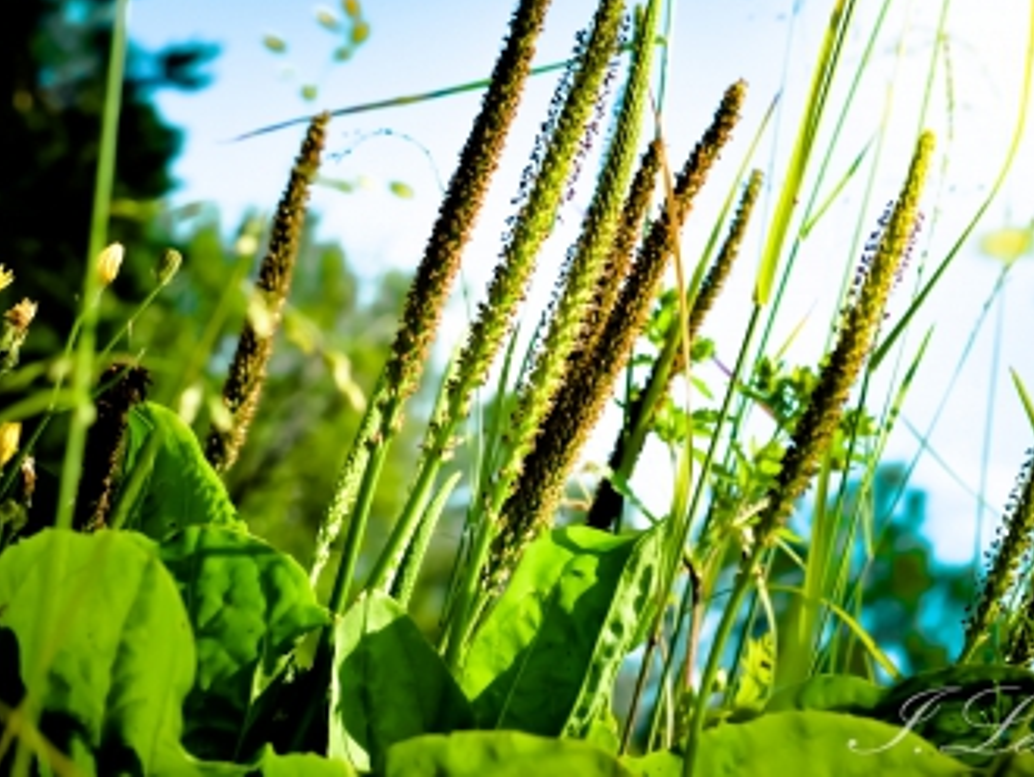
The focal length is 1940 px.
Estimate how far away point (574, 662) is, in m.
0.50
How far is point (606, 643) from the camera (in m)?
0.50
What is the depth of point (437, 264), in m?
0.48
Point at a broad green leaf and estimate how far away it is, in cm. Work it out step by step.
Position in the image: (236, 628)
Edge pixels: (230, 759), (239, 531)
Apparent span = √((239 − 230)² + (759 − 531)²) = 228 px
Actual span ≈ 5.6 cm
Distance from the camera = focal length × actual span / apparent span = 1940 × 5.6 / 228 = 47.6 cm
